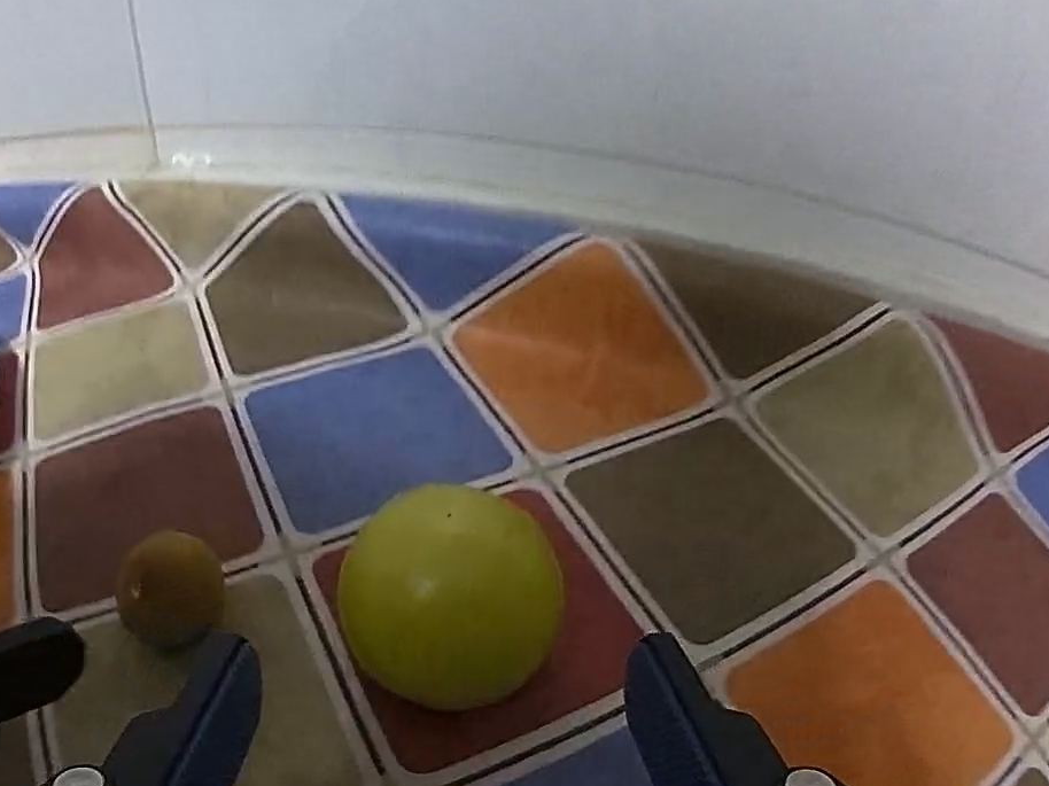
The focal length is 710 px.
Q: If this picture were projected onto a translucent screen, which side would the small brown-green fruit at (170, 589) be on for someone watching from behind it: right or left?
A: right
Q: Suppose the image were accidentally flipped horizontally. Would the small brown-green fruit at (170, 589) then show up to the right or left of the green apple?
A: right
